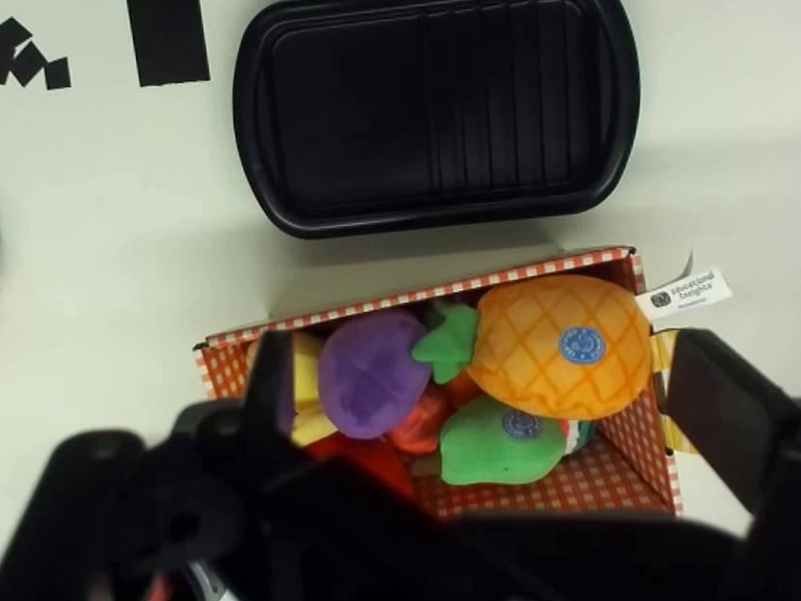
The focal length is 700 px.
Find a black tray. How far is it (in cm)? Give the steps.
Pixel: (435, 97)
Edge pixels: (235, 131), (639, 80)
Apparent size = sqrt((639 - 235)^2 + (131 - 80)^2) = 407 px
Actual size ≈ 25.8 cm
Depth = focal length * actual size / apparent size = 700 * 25.8 / 407 = 44.4 cm
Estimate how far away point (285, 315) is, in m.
0.521
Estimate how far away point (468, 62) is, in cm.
46.5
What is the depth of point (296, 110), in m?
0.483
